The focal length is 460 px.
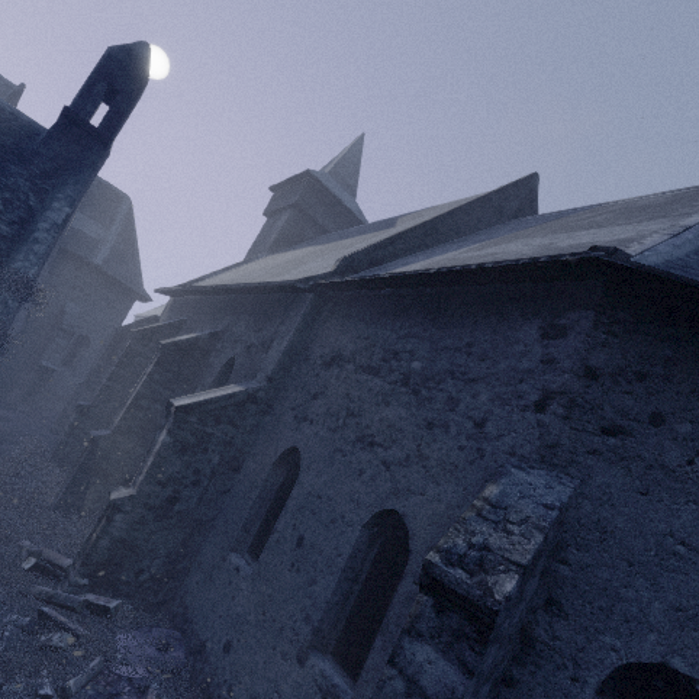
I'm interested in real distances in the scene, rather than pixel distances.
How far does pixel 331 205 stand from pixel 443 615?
22.4m

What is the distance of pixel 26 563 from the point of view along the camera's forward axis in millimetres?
7910

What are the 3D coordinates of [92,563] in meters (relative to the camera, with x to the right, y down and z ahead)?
(-4.35, 3.66, 7.90)

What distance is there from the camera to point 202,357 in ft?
42.3

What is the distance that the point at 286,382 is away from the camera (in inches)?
371

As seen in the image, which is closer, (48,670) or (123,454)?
(48,670)

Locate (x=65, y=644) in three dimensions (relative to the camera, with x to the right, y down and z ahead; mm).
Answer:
(-3998, 4193, 6510)

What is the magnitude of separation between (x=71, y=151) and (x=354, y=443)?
1299cm

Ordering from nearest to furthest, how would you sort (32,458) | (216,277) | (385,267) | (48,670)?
1. (48,670)
2. (385,267)
3. (32,458)
4. (216,277)

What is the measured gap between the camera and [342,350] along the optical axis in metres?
8.35

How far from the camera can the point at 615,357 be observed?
15.1 ft

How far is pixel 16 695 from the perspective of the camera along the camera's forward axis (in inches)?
208

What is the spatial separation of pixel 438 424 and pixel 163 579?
627 centimetres

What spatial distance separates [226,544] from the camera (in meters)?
8.09

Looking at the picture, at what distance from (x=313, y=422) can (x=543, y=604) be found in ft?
15.3

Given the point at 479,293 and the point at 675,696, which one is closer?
the point at 675,696

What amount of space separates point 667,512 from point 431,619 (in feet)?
8.14

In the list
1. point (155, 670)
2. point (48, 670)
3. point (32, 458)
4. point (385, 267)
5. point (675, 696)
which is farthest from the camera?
point (32, 458)

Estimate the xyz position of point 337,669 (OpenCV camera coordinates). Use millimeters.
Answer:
(-142, 3800, 5227)

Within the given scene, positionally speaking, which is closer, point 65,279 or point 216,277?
point 216,277

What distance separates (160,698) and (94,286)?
70.1 feet

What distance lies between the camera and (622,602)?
3879 millimetres

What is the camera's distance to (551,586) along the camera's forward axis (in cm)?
406
